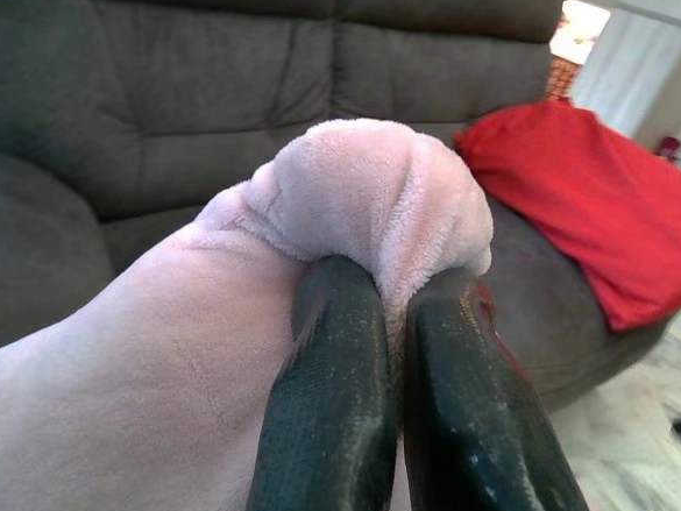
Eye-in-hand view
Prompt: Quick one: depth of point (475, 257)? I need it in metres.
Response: Close to 0.095 metres.

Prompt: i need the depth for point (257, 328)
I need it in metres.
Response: Estimated at 0.101 metres.

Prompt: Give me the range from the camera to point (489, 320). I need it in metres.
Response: It's roughly 0.075 metres from the lens.

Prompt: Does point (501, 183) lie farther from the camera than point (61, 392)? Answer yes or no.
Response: yes

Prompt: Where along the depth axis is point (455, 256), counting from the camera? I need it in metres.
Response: It's roughly 0.087 metres from the lens.

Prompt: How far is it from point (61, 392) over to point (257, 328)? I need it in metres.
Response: Around 0.040 metres.

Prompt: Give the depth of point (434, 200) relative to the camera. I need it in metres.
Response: Roughly 0.085 metres.

